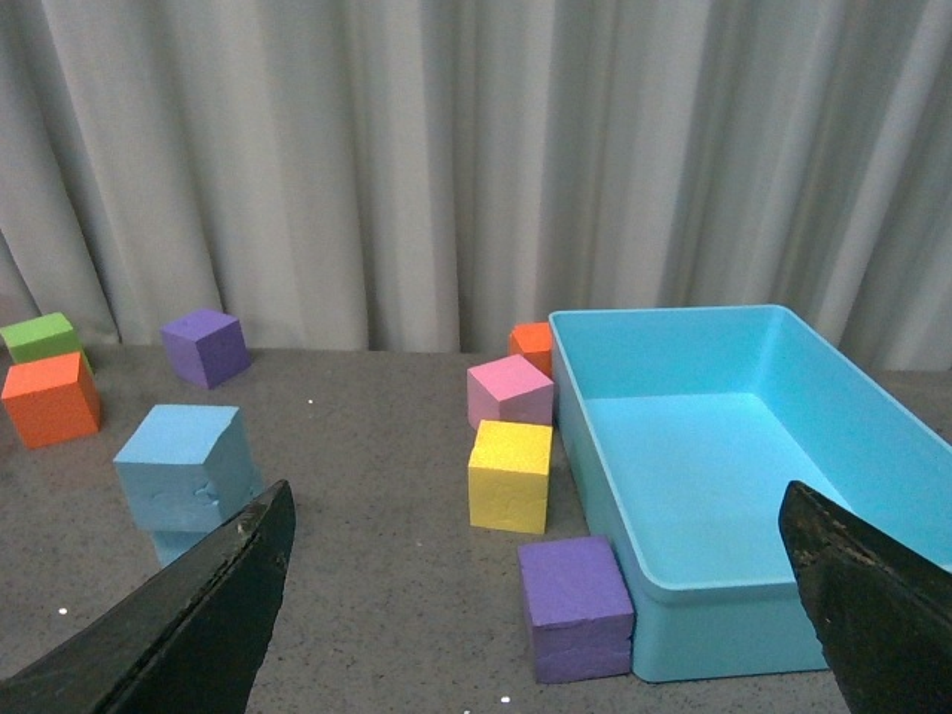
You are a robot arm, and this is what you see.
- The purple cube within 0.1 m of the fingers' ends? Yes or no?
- No
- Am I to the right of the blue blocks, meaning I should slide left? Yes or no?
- Yes
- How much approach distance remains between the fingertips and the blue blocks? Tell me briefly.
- 0.209 m more.
